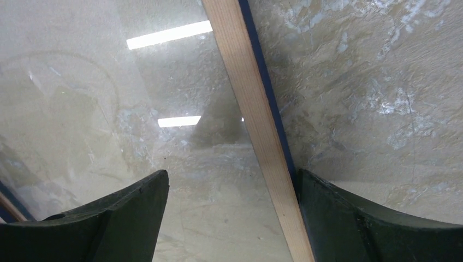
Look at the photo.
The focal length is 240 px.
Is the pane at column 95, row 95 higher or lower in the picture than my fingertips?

higher

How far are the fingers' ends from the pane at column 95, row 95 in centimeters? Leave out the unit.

11

